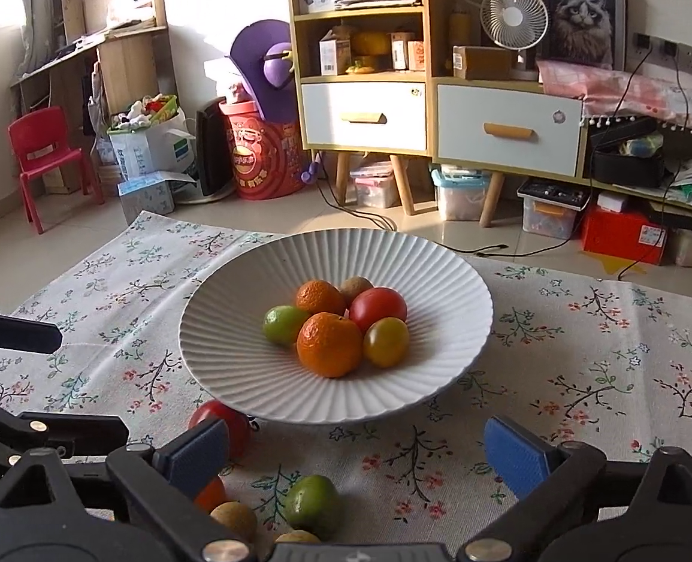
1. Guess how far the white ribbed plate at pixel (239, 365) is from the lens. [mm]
Depth: 268 millimeters.
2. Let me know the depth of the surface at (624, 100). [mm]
The camera is 817 millimeters from the surface at (624, 100).
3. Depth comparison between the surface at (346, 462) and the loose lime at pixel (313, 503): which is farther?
The surface at (346, 462) is deeper.
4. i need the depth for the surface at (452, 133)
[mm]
Estimated at 1052 millimeters.
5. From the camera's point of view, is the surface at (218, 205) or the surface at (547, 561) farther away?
That's the surface at (218, 205).
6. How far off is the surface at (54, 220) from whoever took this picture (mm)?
It's about 1645 millimeters away.
